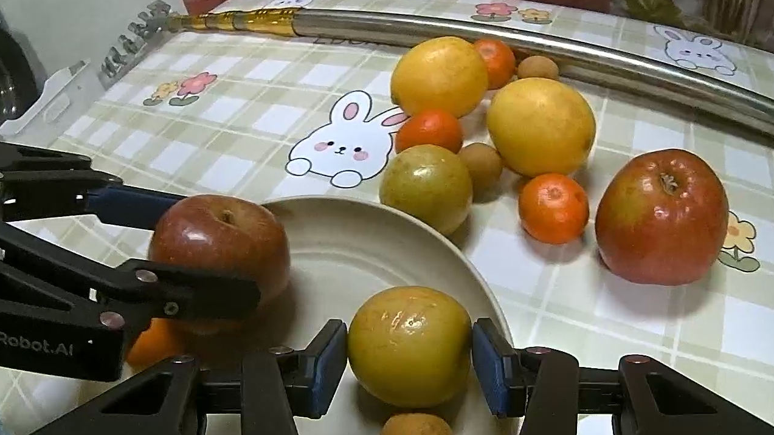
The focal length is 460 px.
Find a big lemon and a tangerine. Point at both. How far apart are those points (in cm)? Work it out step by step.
Big lemon: pixel (540, 124), depth ≈ 22.3 cm
Tangerine: pixel (553, 203), depth ≈ 21.3 cm
Gap in the image plane ≈ 4.1 cm
Depth gap = 22.3 − 21.3 = 1.0 cm
Distance = √(gap in the image plane² + depth gap²) = √(4.1² + 1.0²) = 4.2 cm
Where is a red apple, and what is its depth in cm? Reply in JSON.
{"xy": [661, 214], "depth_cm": 16.8}
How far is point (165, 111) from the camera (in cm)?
37.4
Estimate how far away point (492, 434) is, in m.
0.15
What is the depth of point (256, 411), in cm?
7.2
